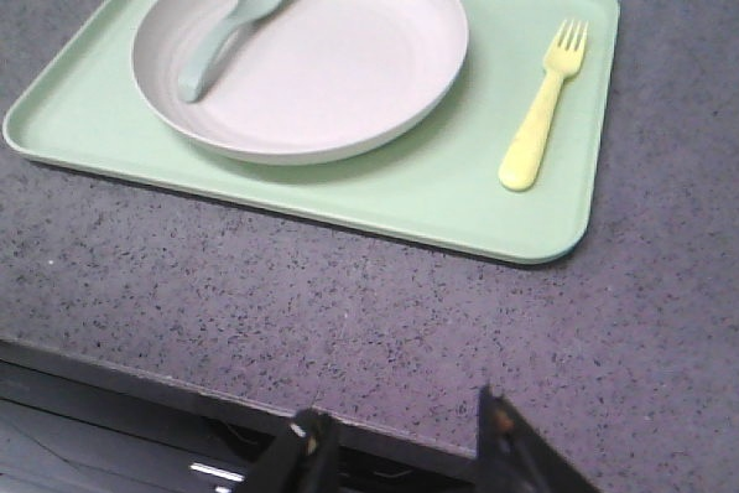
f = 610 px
**Question:** If the camera were level and pointing due north, would the fork at x=518, y=170 be toward the west or east?
**Answer:** east

**Question:** From the camera's perspective, should a hand pushing the spoon at x=204, y=56 sideways toward the gripper start on its right or left side?
**Answer:** left

**Question:** To grab the fork at x=518, y=170, should the gripper head right or left in the camera's view?
**Answer:** right

